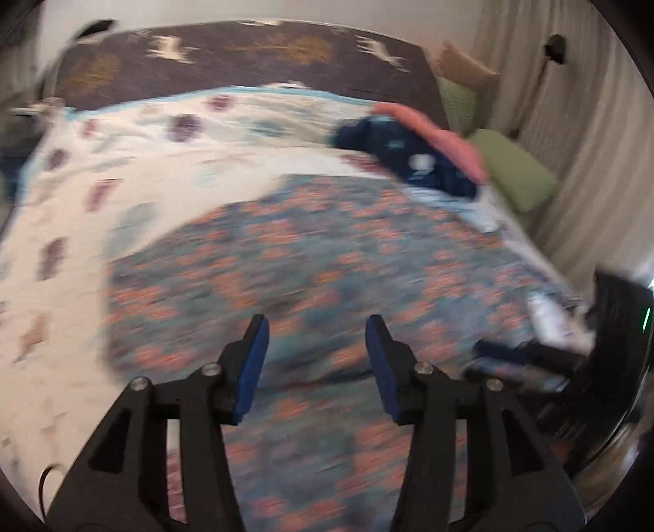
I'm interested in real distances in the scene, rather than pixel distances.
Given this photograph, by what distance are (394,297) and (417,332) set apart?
0.043 meters

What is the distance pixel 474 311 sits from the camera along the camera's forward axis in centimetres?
24.2

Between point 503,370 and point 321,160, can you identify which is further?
point 321,160

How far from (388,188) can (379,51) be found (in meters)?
0.998

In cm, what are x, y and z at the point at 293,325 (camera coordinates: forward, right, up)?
(20.7, -2.0, -5.6)

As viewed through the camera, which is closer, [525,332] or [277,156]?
[525,332]

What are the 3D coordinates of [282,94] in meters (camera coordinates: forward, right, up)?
(0.704, -0.113, 0.544)

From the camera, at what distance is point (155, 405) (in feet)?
0.228

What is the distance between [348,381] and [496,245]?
0.325m

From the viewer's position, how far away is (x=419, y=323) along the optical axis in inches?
8.73

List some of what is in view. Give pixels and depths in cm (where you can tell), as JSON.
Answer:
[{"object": "floral cloth", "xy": [327, 254], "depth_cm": 27.3}, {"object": "bed", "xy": [61, 229]}]

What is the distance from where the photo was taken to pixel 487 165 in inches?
37.04

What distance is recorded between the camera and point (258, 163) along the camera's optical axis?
416 millimetres

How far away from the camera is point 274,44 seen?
0.760 m

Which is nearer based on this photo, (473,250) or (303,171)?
(473,250)

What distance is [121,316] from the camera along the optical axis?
187mm

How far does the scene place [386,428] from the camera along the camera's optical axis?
0.462ft

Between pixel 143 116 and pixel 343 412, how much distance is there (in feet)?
3.072
